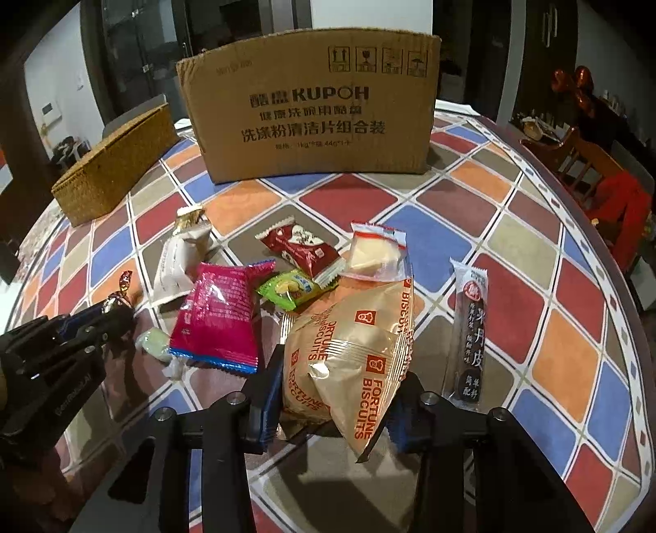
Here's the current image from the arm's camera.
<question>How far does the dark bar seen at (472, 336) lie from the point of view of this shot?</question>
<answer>119 mm</answer>
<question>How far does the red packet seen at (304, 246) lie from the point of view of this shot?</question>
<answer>157 mm</answer>
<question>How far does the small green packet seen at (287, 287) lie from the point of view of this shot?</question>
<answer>142 mm</answer>
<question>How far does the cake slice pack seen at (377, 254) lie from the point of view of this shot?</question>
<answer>163 mm</answer>
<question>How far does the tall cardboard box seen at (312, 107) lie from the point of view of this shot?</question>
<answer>181 mm</answer>
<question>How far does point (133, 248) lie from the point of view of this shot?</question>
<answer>202 mm</answer>
